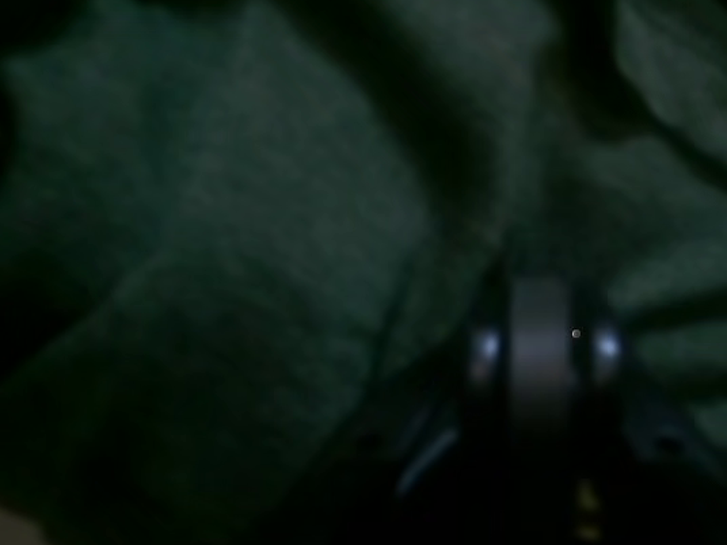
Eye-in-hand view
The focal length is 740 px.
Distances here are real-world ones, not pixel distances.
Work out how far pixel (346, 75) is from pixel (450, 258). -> Just about 3.2 cm.
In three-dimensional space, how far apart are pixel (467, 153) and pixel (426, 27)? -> Around 2.0 cm, point to point.
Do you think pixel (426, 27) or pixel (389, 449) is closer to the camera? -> It looks like pixel (389, 449) is nearer.
